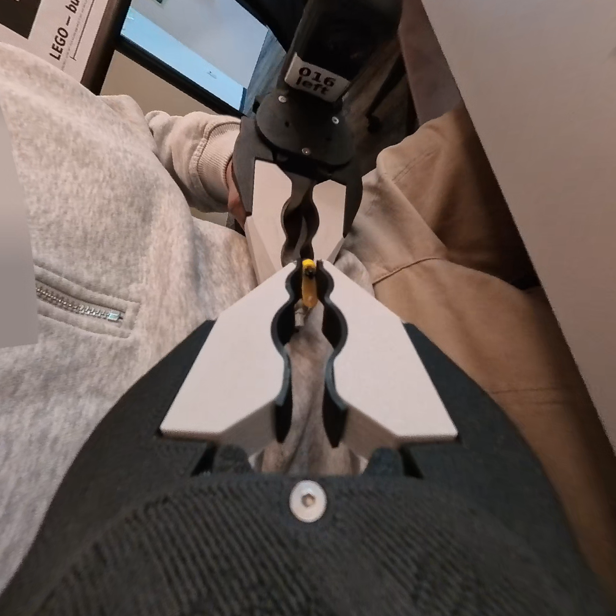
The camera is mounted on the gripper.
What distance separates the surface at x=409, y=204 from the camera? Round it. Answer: The z-distance from the camera to the surface at x=409, y=204 is 23 centimetres.
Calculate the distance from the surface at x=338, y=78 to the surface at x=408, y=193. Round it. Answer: Measured in 3D, the distance from the surface at x=338, y=78 to the surface at x=408, y=193 is 11 centimetres.
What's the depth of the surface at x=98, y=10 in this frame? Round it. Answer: Seen from the camera, the surface at x=98, y=10 lies at a depth of 43 centimetres.
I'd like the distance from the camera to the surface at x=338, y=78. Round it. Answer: From where the picture was taken, the surface at x=338, y=78 is about 19 centimetres away.
